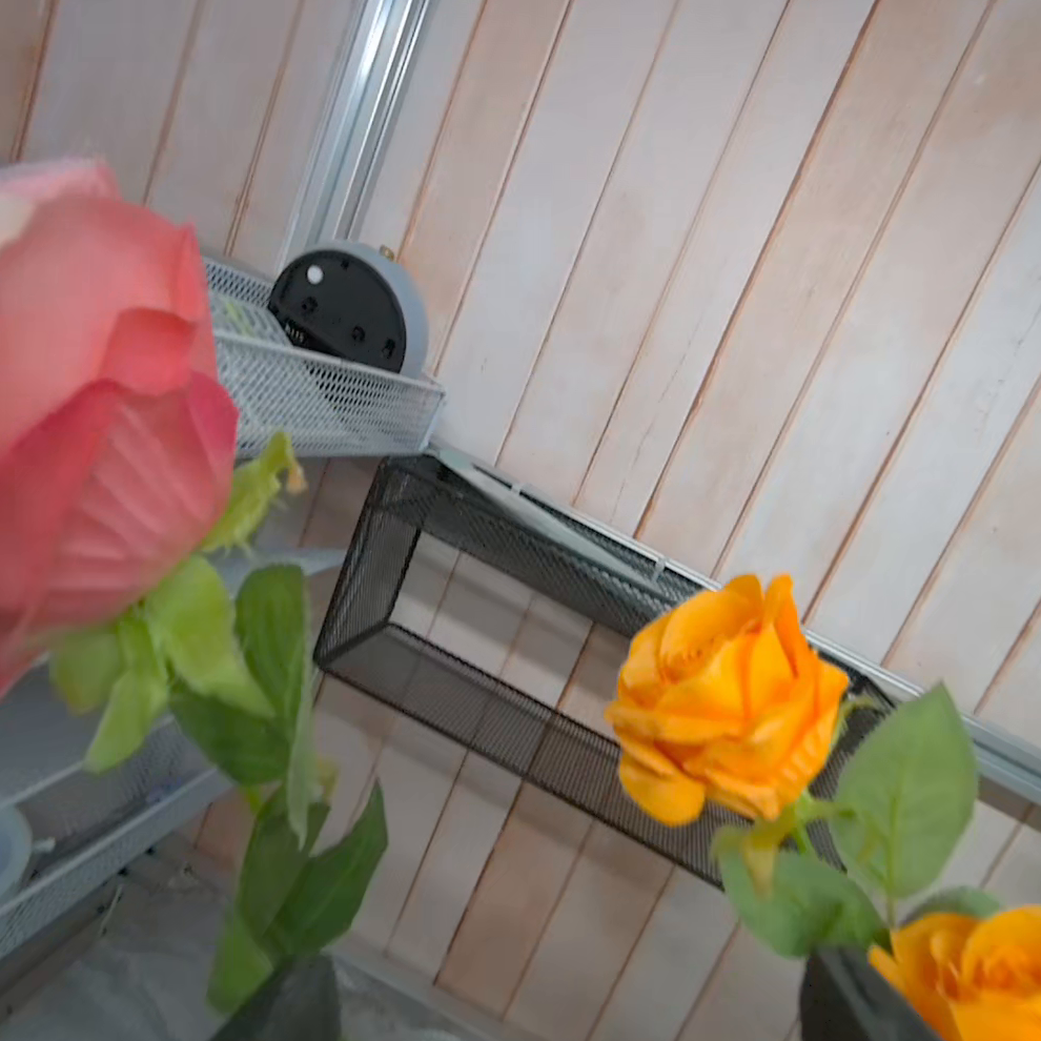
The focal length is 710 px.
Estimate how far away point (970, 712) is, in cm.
51.4
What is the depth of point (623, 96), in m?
0.477
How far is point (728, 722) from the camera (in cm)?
17.9
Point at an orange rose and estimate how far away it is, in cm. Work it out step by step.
Pixel: (723, 713)
Edge pixels: (620, 775), (819, 657)
Size in pixels = sqrt((819 - 620)^2 + (775 - 657)^2) = 231 px
True size ≈ 6.3 cm
Depth = focal length * true size / size in pixels = 710 * 6.3 / 231 = 19.4 cm
